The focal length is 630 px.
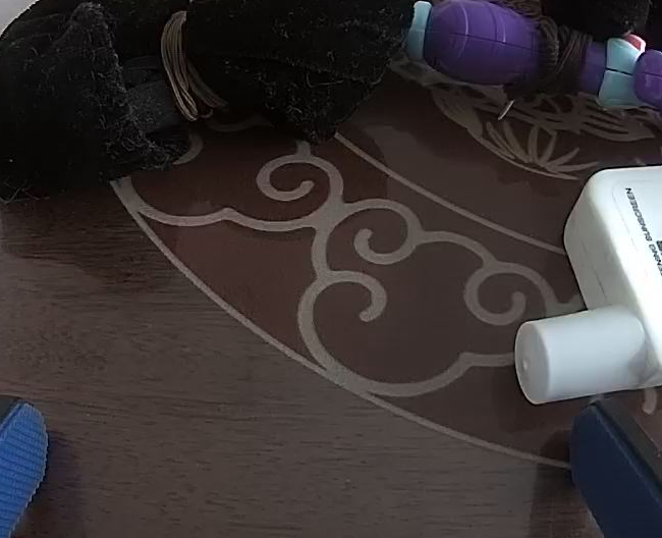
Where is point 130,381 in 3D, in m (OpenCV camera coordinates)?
(-0.037, 0.022, 0.112)

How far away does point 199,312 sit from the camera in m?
0.121

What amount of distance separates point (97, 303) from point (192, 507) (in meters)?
0.046

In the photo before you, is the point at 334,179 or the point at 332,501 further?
the point at 334,179

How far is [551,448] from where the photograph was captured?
10.8cm

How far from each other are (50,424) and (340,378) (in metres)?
0.055

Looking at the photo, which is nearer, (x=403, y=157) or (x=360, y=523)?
(x=360, y=523)

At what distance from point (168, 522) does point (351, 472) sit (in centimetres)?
3.3

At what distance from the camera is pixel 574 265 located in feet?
0.422

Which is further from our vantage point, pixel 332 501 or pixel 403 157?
pixel 403 157

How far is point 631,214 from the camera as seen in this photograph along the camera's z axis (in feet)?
0.402

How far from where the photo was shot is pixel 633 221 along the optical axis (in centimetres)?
12.2

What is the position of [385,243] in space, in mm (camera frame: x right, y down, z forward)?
(11, -5, 130)

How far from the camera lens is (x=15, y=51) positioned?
11.5cm

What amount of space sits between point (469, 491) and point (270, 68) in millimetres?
93

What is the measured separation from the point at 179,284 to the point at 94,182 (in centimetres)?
3.0

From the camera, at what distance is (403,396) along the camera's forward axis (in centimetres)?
11.3

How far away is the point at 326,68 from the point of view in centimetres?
12.8

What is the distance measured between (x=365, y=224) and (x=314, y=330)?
2.7cm

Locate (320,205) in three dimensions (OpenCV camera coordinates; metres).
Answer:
(-0.002, -0.014, 0.135)

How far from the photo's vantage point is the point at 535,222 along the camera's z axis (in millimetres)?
134
